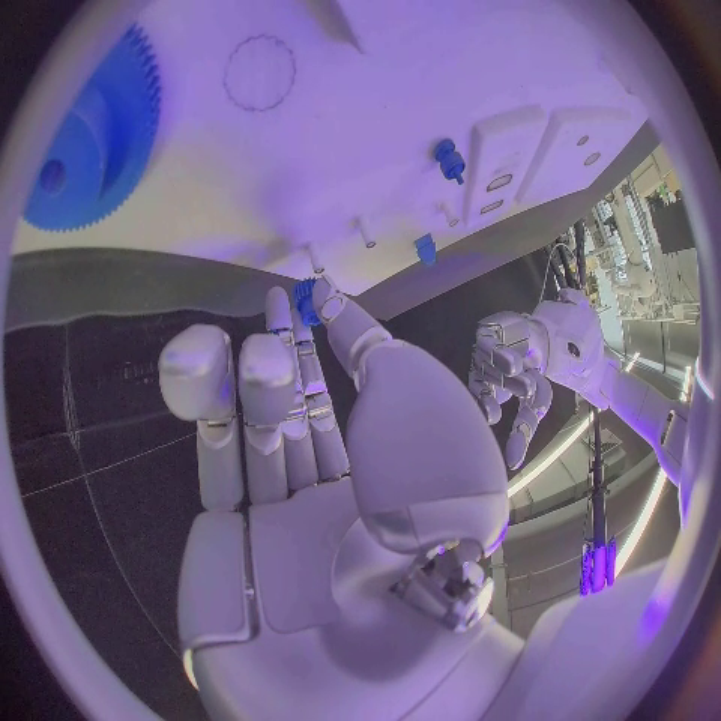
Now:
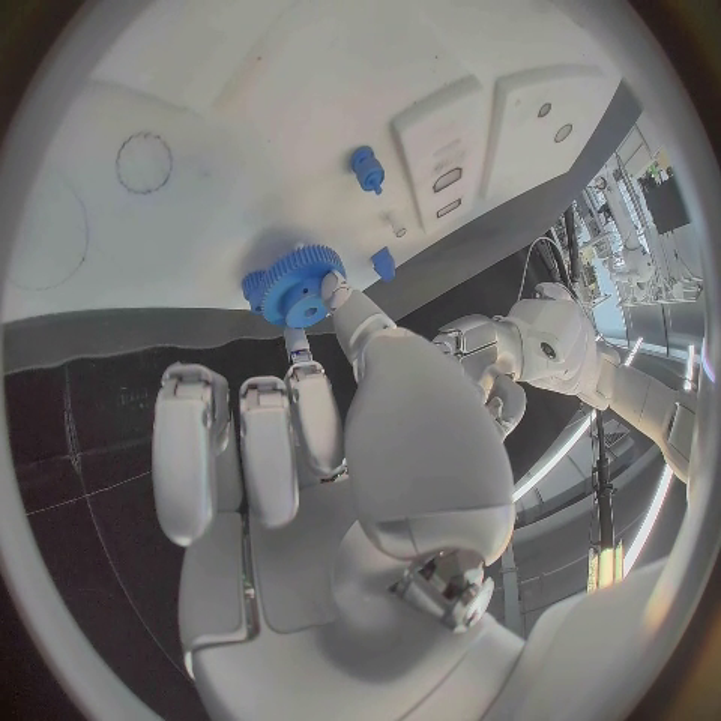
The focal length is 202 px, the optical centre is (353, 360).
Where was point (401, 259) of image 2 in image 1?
[441, 245]
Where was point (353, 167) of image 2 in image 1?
[437, 156]
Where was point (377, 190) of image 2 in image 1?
[459, 180]
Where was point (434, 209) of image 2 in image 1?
[481, 206]
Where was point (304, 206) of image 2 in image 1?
[385, 180]
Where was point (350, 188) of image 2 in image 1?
[427, 174]
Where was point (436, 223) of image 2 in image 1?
[477, 217]
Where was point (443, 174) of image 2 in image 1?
[498, 178]
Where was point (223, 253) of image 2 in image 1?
[296, 208]
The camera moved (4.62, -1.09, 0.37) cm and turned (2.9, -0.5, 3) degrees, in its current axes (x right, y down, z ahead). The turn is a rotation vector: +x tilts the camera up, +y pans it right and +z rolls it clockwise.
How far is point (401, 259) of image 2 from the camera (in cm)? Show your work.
Match in image 1: (441, 245)
Lens distortion: too large to triangulate
Estimated depth ~ 24.2 cm
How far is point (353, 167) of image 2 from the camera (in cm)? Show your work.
Match in image 1: (437, 156)
Lens distortion: too large to triangulate
Estimated depth ~ 9.2 cm
